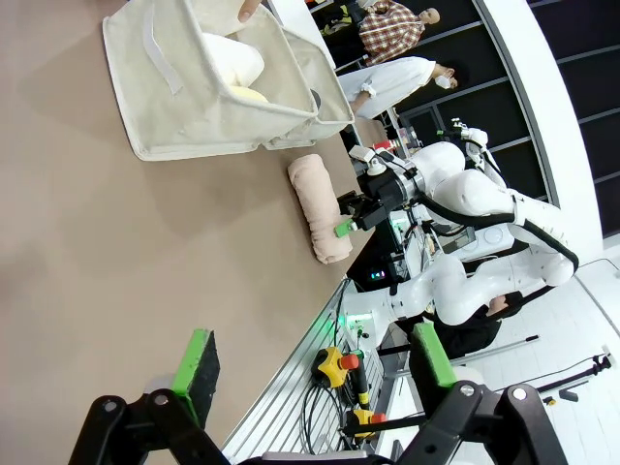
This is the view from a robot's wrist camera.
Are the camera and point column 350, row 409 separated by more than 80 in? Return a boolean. false
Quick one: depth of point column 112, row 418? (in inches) Close to 3.2 in.
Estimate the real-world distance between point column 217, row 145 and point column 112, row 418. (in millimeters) ~433 mm
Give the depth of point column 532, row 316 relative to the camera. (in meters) About 3.340 m.
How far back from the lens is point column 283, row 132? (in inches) Around 21.6 in.
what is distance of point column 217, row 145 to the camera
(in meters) Depth: 0.468 m.
